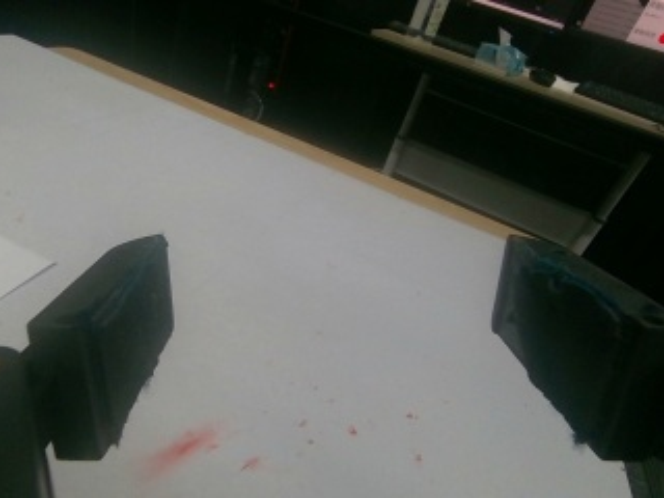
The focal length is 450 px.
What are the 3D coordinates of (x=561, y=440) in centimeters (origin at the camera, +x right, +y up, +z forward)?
(13.8, -11.6, 28.2)

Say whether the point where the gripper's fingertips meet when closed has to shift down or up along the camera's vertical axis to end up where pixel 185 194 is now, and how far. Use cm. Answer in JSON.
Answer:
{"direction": "up", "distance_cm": 5.5}

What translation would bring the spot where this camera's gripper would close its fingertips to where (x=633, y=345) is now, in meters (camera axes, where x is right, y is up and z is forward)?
(0.044, -0.008, -0.044)

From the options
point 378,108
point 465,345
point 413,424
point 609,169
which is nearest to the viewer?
point 413,424

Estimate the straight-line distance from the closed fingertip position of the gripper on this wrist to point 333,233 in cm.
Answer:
29.3

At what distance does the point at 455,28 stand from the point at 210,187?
5.047 ft

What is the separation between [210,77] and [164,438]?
6.265 feet

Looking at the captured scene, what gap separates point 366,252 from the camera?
39.5 centimetres

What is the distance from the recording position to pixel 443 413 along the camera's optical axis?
269mm

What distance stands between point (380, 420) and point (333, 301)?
0.318 feet

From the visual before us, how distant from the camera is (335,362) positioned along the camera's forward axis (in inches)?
10.89

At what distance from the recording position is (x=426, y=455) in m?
0.241

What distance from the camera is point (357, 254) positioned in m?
0.388

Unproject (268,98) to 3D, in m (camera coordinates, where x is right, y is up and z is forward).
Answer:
(-0.295, 0.695, 2.065)

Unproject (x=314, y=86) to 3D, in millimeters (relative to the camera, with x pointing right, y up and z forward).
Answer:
(-79, 702, 1941)

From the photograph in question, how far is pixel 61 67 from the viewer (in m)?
0.554

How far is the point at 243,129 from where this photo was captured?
1.957 feet

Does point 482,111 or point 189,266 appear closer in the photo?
point 189,266

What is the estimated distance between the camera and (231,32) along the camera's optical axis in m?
1.817

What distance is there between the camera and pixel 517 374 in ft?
1.051

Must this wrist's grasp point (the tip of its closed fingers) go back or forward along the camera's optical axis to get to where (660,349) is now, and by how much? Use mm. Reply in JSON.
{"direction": "back", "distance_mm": 45}

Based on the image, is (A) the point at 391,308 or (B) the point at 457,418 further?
(A) the point at 391,308

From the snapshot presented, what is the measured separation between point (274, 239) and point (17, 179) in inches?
8.10

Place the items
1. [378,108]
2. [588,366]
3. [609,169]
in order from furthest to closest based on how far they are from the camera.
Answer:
[378,108], [609,169], [588,366]

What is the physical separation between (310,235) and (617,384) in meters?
0.327

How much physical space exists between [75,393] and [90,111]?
19.63 inches

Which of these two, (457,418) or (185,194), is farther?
(185,194)
